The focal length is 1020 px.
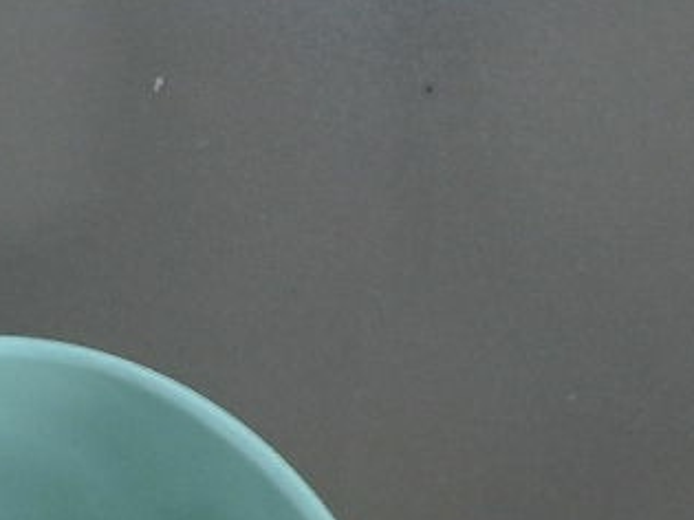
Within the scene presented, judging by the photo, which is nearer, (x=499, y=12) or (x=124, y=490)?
(x=124, y=490)

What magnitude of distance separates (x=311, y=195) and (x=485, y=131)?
3.9cm

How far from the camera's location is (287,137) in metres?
0.217

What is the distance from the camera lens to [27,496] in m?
0.186

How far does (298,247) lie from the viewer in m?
0.213

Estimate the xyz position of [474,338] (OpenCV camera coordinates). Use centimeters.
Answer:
(2.6, 1.6, 20.9)

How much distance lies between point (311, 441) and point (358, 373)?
17 mm

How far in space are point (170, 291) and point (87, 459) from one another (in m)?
0.048

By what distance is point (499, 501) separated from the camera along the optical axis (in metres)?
0.204

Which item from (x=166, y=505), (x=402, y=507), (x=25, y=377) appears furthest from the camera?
(x=402, y=507)

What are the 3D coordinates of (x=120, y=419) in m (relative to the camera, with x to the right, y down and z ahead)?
(-0.036, 0.026, 0.162)

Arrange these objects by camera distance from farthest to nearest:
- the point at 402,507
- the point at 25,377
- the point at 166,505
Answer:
the point at 402,507 → the point at 166,505 → the point at 25,377

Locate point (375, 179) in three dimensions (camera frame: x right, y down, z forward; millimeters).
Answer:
(6, -17, 215)

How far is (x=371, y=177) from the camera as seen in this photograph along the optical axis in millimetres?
215

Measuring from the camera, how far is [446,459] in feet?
0.673

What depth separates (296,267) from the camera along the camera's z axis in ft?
0.697

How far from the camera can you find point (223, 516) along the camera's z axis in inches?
6.68

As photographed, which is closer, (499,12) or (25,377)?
(25,377)

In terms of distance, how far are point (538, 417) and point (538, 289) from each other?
0.026 m

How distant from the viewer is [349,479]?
0.205 meters

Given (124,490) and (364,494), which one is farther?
(364,494)

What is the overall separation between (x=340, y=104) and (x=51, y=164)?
0.064m

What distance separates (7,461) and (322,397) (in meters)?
0.063
